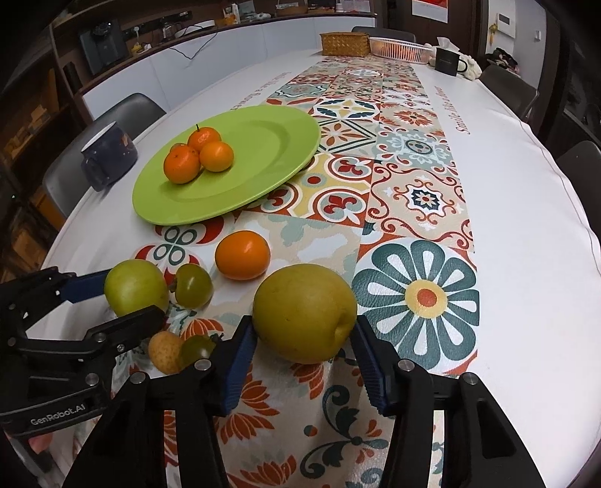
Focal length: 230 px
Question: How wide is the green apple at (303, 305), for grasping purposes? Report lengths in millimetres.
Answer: The green apple at (303, 305): about 48 millimetres.

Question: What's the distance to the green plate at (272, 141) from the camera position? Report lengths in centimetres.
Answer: Depth: 23.3 centimetres.

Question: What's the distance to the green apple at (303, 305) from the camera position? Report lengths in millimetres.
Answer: The green apple at (303, 305) sits about 94 millimetres away.

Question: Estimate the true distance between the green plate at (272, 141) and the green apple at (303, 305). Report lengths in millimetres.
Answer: I'd say 207 millimetres.

